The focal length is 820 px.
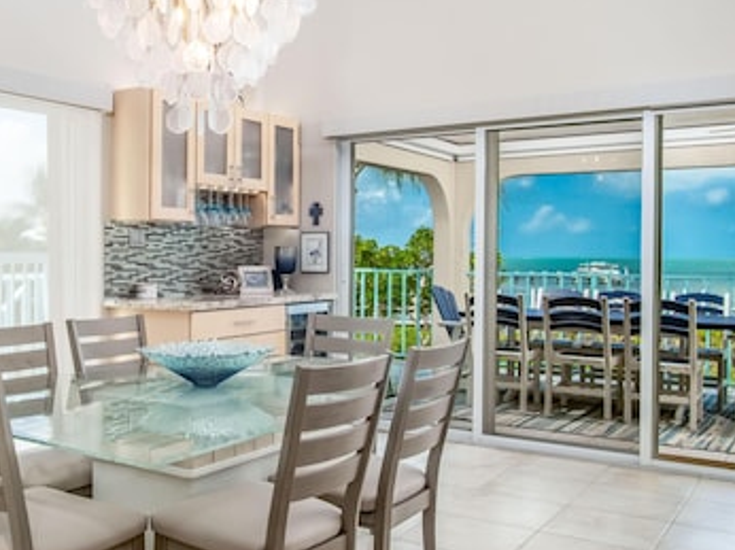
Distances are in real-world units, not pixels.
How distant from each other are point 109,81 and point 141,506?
3.02 metres

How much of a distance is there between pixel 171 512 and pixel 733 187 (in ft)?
12.5

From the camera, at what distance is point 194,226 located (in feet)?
17.7

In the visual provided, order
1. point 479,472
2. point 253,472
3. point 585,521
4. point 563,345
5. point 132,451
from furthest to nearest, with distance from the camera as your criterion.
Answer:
point 563,345 → point 479,472 → point 585,521 → point 253,472 → point 132,451

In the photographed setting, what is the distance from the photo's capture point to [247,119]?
210 inches

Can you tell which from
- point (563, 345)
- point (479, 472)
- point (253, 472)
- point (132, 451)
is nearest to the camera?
point (132, 451)

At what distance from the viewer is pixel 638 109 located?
4801mm

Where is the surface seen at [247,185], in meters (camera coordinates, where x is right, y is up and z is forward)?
(-0.80, 0.59, 5.32)

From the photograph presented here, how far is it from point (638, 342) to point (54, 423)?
3.78m

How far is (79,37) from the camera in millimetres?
4453

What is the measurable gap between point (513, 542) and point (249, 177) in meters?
2.90

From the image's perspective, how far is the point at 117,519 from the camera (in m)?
2.17

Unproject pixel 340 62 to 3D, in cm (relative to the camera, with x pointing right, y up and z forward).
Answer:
(-20, 148, 568)

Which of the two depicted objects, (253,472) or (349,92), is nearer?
(253,472)

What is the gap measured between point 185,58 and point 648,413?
10.9 ft

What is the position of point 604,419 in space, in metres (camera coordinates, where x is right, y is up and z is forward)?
(1.48, -0.91, 5.47)

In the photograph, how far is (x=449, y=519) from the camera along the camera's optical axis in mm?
3778

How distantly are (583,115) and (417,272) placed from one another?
147cm

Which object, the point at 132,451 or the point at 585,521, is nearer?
the point at 132,451

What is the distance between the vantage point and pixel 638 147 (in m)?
4.97

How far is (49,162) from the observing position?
14.4 ft

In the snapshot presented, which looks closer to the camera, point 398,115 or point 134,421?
point 134,421

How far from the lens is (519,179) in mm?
5322
